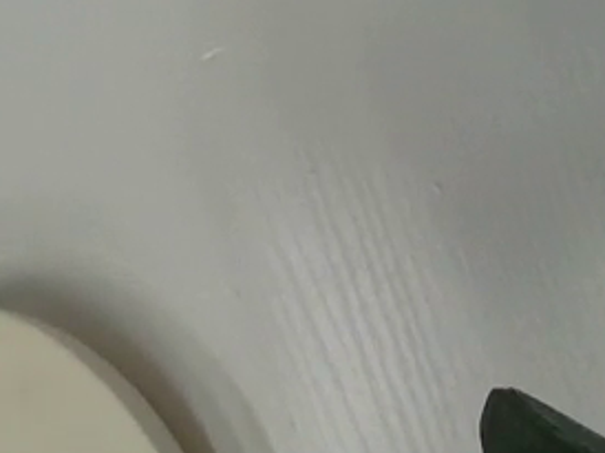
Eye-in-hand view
### Depth ordering question: pixel (47, 127) in front of pixel (319, 292) relative to the camera? Write 1 for yes and 0 for no.
0

### Tell me the distance between pixel (118, 279) and pixel (98, 151). Tell me briefly.
Just about 4.5 cm.

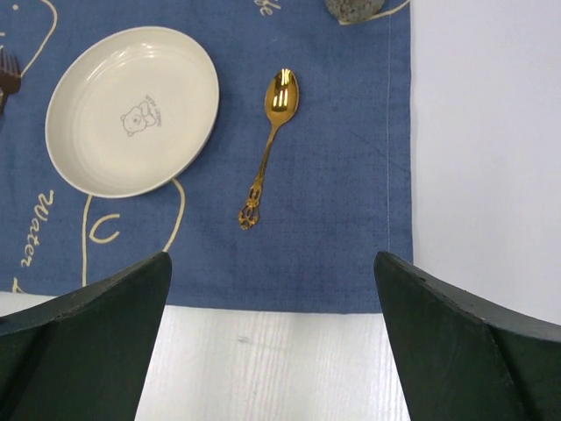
### Tell me the distance between pixel (296, 365) and pixel (337, 102). Tell me briefly.
Just about 25.3 cm.

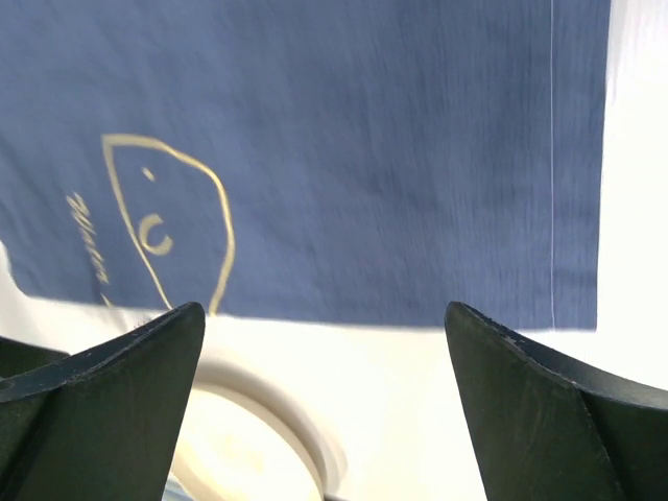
### Tell me the distance between pixel (356, 215) and pixel (378, 356). Tell me briefly.
Just about 10.6 cm.

